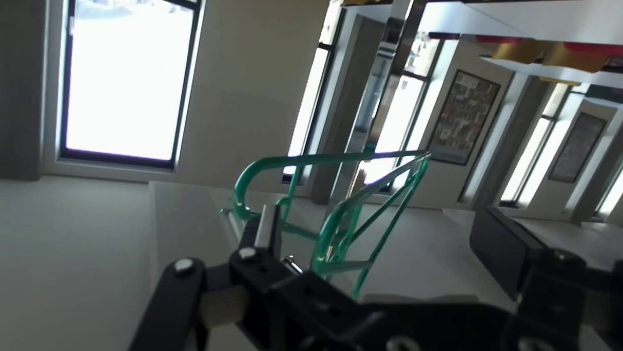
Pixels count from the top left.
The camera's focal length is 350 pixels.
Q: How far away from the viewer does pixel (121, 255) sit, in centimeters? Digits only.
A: 229.4
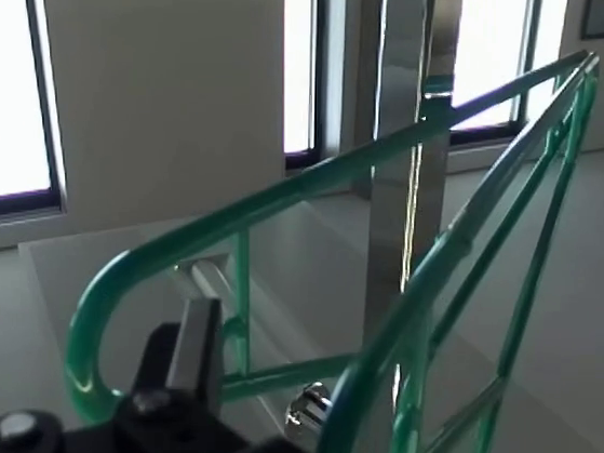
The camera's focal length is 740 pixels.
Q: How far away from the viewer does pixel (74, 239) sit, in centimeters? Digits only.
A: 262.1
